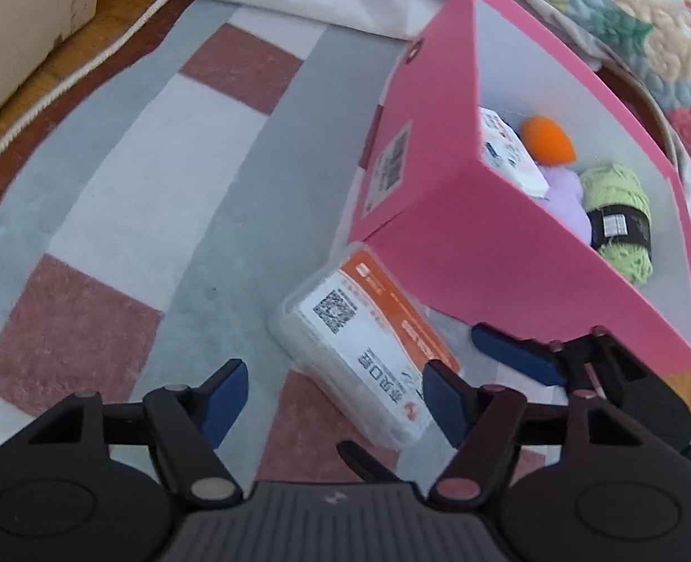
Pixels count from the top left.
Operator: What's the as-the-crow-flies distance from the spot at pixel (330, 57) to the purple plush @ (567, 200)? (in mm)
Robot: 222
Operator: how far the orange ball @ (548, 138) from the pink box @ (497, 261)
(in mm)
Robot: 188
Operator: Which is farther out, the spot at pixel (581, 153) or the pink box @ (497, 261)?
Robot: spot at pixel (581, 153)
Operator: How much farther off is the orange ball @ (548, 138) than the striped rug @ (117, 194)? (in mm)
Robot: 127
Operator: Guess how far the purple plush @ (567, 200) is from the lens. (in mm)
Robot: 307
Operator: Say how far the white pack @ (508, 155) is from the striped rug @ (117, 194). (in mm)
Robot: 245
